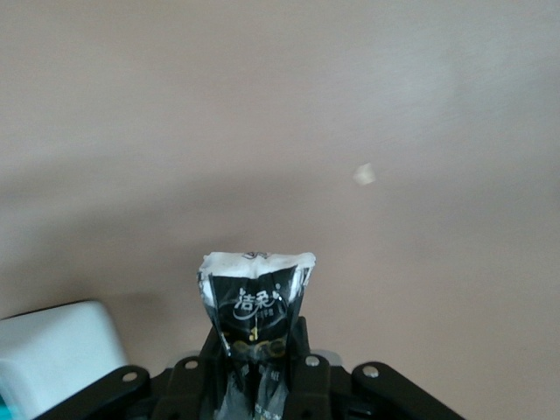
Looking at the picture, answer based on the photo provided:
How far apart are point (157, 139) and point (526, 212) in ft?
1.16

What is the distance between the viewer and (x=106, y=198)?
0.34 meters

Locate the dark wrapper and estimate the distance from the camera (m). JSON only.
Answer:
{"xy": [255, 302], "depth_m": 0.121}

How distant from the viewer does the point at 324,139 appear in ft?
1.02

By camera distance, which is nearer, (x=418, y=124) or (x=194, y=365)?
(x=194, y=365)

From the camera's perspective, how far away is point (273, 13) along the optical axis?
0.29 metres

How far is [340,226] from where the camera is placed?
1.069 feet

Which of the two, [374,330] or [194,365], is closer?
[194,365]

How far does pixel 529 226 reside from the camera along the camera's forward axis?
0.31m

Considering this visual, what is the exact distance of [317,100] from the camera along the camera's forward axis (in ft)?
1.00

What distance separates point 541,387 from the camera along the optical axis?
34.3 cm

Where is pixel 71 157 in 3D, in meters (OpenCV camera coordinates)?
(-0.207, -0.053, 0.330)

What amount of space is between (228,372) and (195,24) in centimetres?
29.2

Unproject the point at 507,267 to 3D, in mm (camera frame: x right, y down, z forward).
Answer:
(216, 54, 322)

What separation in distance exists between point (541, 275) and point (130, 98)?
424 mm

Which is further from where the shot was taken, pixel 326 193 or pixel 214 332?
pixel 326 193

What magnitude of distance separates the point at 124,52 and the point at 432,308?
383mm

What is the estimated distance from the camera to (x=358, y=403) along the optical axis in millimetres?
103
